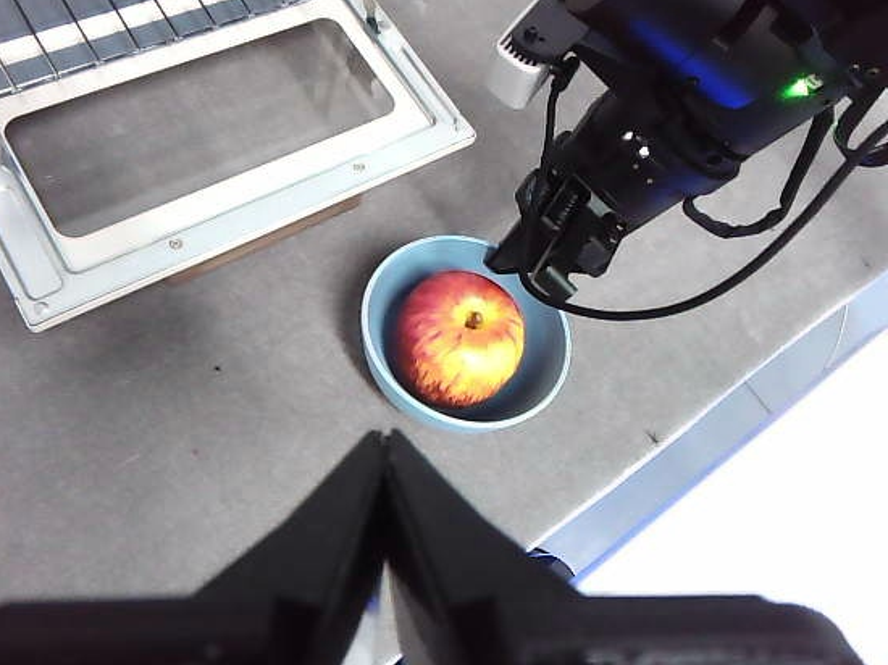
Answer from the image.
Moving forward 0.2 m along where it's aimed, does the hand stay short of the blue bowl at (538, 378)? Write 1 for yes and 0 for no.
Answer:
1
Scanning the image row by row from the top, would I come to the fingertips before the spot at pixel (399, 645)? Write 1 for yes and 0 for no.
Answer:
1.
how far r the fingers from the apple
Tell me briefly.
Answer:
approx 0.274 m
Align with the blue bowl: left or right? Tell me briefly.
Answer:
Right, judging by the image.
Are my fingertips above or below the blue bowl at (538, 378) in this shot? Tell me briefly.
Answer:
The fingertips appear below the blue bowl at (538, 378) in the shot.
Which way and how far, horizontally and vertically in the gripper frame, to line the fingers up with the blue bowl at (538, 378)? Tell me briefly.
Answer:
Move the gripper 0.087 m right and 0.114 m down.
